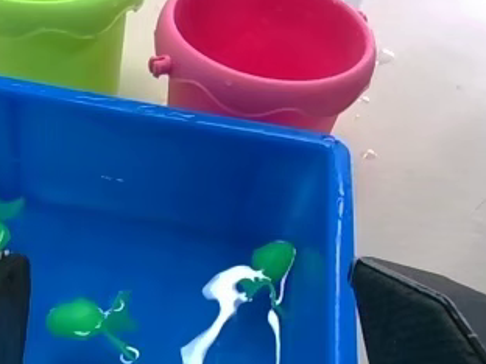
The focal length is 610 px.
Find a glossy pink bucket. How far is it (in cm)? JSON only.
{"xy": [260, 47], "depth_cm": 35.3}
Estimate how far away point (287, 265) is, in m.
0.28
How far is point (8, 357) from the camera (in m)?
0.08
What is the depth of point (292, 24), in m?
0.35
